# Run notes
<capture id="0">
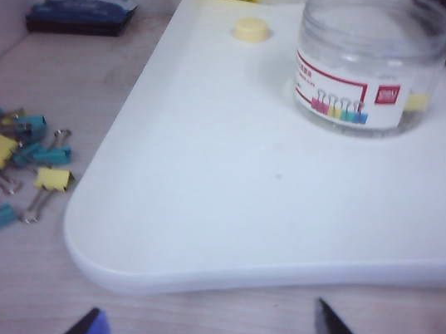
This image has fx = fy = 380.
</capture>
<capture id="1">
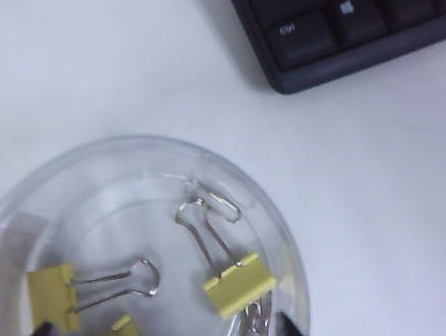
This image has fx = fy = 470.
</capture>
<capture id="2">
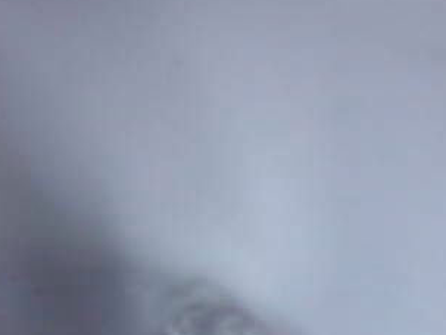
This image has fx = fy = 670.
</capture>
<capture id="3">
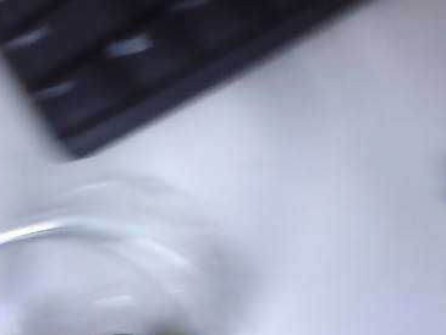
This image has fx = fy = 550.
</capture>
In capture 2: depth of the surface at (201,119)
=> 9.3 centimetres.
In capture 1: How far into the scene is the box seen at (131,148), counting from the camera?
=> 20.6 centimetres.
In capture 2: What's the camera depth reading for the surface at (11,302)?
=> 9.4 centimetres.
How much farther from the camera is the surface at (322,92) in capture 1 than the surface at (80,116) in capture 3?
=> 3.5 centimetres.
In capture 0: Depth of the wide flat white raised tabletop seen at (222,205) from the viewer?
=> 21.3 centimetres.
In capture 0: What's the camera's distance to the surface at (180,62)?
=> 34.1 centimetres.
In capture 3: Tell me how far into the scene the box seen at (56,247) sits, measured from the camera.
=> 21.0 centimetres.
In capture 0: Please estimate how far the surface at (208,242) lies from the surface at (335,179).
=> 8.8 centimetres.
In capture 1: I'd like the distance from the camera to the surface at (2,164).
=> 20.1 centimetres.
